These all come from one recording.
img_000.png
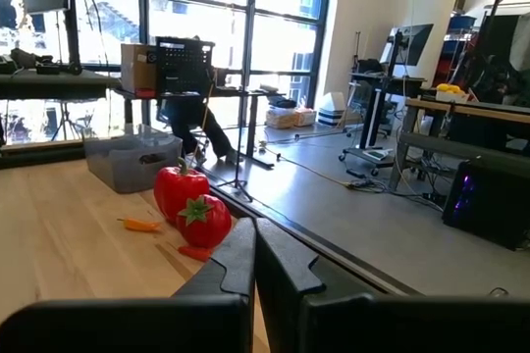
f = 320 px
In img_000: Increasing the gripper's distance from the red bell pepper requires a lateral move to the right.
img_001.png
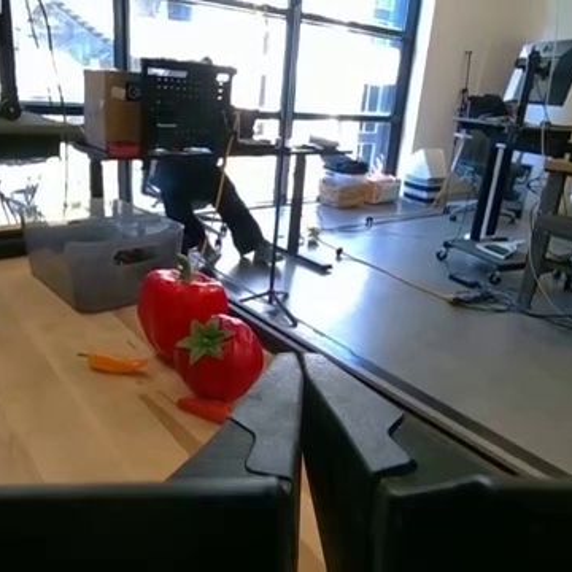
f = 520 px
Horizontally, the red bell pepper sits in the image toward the left.
